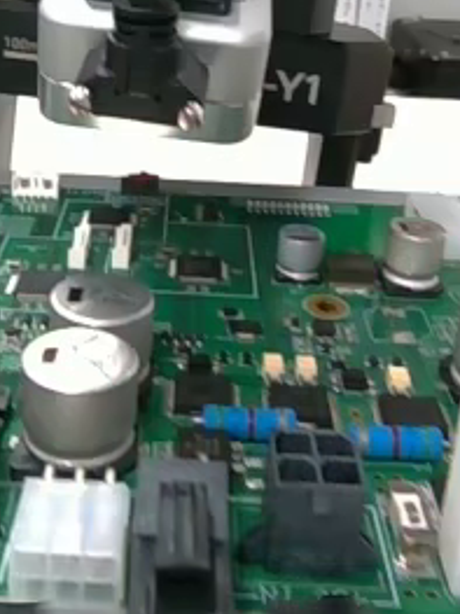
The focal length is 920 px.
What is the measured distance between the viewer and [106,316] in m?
0.150

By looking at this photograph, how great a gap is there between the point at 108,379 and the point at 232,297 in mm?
63

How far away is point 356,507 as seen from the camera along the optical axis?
0.120 metres

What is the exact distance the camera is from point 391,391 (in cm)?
16.7

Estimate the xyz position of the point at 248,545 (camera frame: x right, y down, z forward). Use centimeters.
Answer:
(0.2, 3.1, 12.6)

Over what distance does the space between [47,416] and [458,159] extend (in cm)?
64.5

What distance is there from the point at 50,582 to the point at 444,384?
0.085 m

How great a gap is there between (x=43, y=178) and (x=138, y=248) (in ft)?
0.159

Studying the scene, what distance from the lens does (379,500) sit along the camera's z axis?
14.0 centimetres

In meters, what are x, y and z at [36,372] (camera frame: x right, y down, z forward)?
(-0.028, 0.009, 0.135)

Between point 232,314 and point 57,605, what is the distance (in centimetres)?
8.2

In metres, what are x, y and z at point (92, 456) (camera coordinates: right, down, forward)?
(-0.020, 0.022, 0.137)

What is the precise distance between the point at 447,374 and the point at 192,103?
0.220ft

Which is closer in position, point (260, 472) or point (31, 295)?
point (260, 472)

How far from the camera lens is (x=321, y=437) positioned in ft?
0.425

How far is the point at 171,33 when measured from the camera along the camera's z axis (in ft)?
0.476

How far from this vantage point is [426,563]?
12.7 cm

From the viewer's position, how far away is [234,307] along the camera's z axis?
190 millimetres

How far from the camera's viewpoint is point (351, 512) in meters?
0.120
